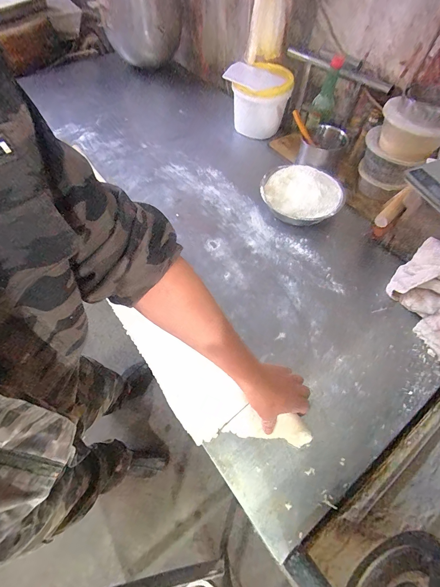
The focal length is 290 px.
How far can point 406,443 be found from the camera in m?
0.507

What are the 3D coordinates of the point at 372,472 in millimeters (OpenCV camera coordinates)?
(259, 304, 486)

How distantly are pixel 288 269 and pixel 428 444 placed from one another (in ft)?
1.426

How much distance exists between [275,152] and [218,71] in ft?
1.607

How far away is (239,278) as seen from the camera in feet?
2.284

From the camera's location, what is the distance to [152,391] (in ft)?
4.665

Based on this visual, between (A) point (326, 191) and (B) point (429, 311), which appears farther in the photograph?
(A) point (326, 191)

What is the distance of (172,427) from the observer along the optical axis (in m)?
1.388

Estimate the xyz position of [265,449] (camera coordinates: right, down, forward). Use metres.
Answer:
(0.079, 0.274, 0.502)

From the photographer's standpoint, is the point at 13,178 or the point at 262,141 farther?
the point at 262,141

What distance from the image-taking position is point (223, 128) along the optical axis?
1099 millimetres

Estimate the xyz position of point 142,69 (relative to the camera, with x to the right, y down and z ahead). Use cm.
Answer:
(-35.3, -102.2, 130.5)

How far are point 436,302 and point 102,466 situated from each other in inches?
42.84

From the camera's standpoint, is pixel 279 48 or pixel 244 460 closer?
pixel 244 460

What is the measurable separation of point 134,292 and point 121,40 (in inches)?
51.23

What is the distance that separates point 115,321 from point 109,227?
1332mm

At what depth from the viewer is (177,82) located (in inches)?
49.86

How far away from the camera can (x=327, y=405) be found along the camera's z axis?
1.786ft

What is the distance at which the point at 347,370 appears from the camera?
0.584 meters

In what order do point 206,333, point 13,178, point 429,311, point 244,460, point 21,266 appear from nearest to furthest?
point 13,178 < point 21,266 < point 206,333 < point 244,460 < point 429,311

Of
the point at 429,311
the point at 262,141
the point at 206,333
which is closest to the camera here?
the point at 206,333

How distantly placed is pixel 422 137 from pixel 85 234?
0.808 meters

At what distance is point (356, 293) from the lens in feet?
2.259
